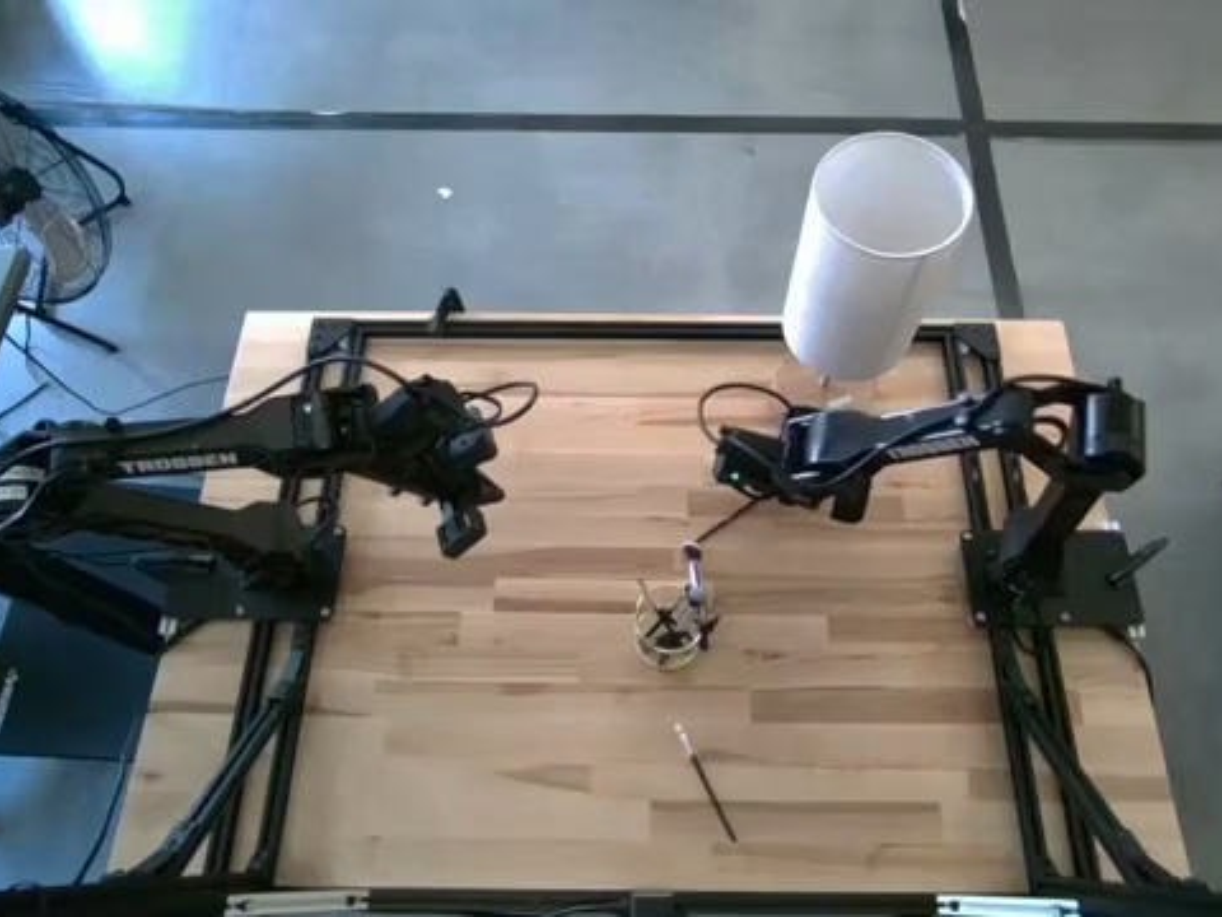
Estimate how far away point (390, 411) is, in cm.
74.7
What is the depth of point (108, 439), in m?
0.685
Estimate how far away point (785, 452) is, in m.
0.868
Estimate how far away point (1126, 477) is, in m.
0.676
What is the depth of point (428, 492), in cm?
85.4
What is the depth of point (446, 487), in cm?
85.9
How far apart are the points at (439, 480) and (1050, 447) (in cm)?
58.0
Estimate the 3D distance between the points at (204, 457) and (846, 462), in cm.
59.0
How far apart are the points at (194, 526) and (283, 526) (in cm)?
10.1
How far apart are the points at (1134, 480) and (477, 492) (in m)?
0.620
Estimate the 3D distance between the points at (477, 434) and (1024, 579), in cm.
63.1
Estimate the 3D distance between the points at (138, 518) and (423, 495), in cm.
26.9
